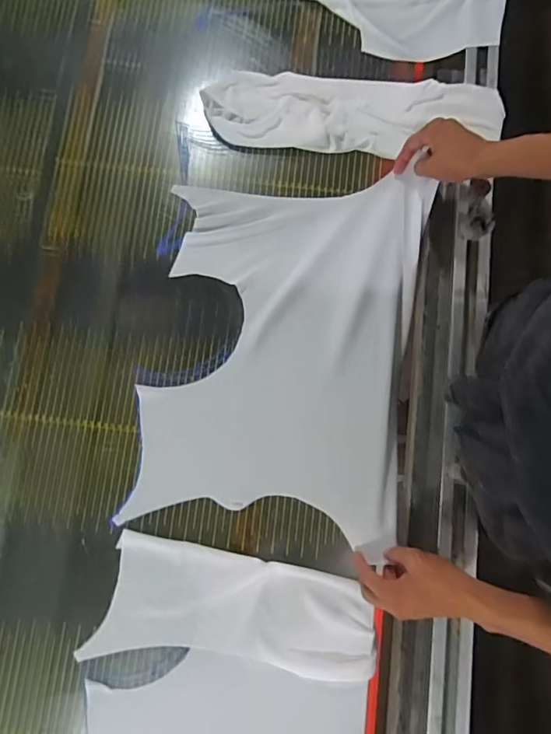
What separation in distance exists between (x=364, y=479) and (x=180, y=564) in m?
0.273

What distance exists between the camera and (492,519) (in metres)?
0.523

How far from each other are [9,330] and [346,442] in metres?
0.520

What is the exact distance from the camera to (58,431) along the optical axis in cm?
67.3

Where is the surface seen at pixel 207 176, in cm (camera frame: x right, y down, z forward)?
(-10.5, -29.2, 73.3)

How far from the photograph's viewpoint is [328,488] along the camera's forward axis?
0.661 m

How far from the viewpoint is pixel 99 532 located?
651mm

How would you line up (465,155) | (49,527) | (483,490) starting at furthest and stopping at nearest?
(49,527) > (465,155) > (483,490)

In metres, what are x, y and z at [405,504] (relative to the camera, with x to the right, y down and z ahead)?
(0.179, 0.189, 0.657)

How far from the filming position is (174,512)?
652 millimetres

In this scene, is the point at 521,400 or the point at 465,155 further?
the point at 465,155

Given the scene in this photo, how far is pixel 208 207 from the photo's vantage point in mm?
724

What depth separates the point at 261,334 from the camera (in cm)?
69.2

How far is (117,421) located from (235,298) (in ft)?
0.796

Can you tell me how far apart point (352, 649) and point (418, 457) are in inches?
10.36

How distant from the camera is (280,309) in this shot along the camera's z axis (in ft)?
2.282

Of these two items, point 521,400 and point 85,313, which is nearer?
point 521,400

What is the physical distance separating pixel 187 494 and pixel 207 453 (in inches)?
2.40

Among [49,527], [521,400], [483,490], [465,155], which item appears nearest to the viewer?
[521,400]

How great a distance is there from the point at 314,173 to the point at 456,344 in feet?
1.109

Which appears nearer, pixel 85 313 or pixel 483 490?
pixel 483 490

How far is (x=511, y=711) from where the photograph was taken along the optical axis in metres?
1.498

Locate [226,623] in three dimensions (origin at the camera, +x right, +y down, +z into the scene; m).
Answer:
(-0.064, 0.336, 0.623)
